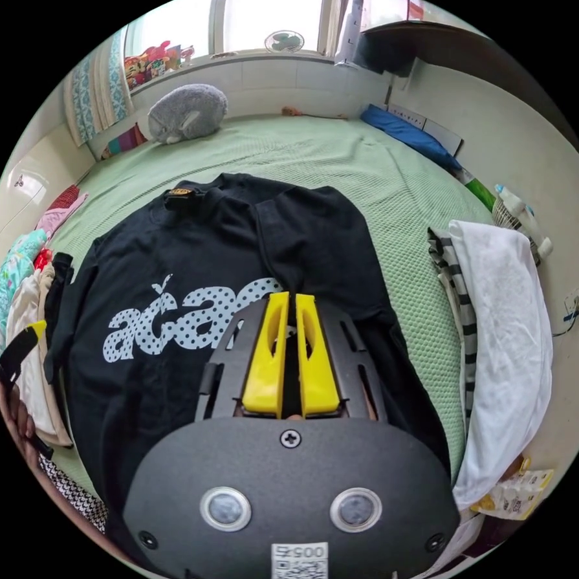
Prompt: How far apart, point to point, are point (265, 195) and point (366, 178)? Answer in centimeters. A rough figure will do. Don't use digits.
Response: twenty-four centimetres

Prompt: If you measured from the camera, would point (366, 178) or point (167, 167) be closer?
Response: point (366, 178)

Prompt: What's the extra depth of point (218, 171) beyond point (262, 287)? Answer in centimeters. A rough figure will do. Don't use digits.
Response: seventeen centimetres

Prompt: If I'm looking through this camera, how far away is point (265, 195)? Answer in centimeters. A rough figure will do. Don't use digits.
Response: twenty-seven centimetres

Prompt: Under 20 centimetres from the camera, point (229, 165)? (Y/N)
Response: N

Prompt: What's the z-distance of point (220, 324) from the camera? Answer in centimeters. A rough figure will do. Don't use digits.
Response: eighteen centimetres

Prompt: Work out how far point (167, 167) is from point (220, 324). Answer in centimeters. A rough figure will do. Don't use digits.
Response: fifty-nine centimetres

